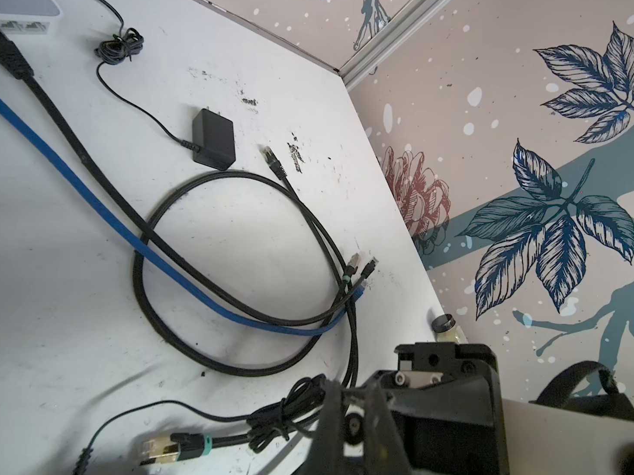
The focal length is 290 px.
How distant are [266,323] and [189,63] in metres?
0.30

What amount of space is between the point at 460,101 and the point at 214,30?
1.589 ft

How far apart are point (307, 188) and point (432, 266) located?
1.372 ft

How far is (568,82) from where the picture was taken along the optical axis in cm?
47.1

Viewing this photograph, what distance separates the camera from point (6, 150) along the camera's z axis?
0.713 ft

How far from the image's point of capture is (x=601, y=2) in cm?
42.6

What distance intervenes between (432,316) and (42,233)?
0.57m

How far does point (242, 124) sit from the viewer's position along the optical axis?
0.39 metres

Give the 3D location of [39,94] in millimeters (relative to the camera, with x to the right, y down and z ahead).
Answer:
(-195, -96, 229)

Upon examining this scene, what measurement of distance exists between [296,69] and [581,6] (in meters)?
0.52

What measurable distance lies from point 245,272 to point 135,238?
0.10 metres

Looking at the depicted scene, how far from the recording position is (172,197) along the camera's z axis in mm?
278

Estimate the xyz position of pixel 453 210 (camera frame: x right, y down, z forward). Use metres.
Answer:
(0.317, -0.058, 0.639)

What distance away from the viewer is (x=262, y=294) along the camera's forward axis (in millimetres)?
314

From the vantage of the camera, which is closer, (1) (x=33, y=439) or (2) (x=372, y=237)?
(1) (x=33, y=439)

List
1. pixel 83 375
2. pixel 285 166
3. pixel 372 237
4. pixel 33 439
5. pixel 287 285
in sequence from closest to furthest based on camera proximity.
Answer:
pixel 33 439
pixel 83 375
pixel 287 285
pixel 285 166
pixel 372 237

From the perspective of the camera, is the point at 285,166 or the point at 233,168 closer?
the point at 233,168

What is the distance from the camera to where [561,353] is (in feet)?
1.81

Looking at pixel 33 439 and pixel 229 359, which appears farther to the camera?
pixel 229 359

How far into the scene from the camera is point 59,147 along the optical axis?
238 mm

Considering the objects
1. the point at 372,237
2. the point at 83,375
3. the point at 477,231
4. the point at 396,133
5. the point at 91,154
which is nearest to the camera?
the point at 83,375

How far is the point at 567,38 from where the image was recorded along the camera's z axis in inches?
18.18

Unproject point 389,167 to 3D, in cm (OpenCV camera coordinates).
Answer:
(18.7, -16.8, 72.1)
